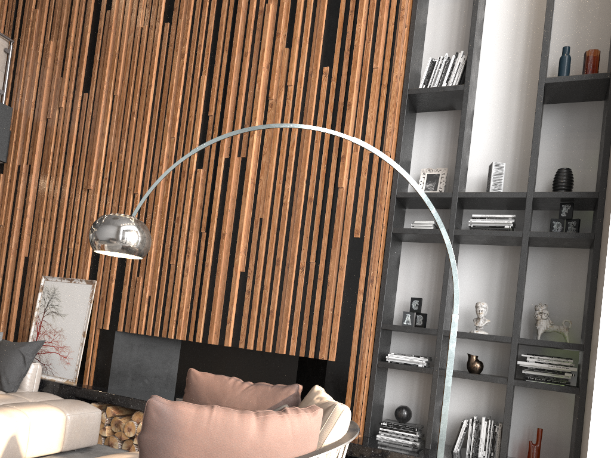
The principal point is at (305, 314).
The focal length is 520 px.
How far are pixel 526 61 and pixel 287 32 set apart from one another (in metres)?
1.93

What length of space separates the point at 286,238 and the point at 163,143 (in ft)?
5.22

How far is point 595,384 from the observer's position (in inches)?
119

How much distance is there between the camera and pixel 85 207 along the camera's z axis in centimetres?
515

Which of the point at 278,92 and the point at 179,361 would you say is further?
the point at 179,361

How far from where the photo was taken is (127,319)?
4.81m

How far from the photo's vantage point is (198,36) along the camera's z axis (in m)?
4.76

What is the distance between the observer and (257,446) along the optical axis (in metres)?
2.04

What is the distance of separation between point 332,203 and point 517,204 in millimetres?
1374

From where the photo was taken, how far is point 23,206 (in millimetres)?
5519

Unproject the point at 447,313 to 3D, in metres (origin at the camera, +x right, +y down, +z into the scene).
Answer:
(1.06, 0.00, 3.90)

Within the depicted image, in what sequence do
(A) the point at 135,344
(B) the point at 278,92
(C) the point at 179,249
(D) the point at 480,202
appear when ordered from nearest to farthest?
(D) the point at 480,202 < (B) the point at 278,92 < (C) the point at 179,249 < (A) the point at 135,344

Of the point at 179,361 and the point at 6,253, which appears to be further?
the point at 6,253

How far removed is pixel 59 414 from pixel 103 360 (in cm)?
93

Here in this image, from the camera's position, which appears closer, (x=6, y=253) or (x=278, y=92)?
(x=278, y=92)

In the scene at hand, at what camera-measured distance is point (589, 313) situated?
3441 mm

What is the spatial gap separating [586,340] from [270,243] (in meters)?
2.41

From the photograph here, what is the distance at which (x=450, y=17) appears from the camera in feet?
14.2

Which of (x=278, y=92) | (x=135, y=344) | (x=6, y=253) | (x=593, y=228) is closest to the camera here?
(x=593, y=228)

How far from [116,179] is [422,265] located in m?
3.00

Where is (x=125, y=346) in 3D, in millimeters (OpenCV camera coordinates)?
(-1698, 304, 4930)

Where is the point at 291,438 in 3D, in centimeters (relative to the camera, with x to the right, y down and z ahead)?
(-6, 51, 212)

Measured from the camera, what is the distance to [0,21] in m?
5.87
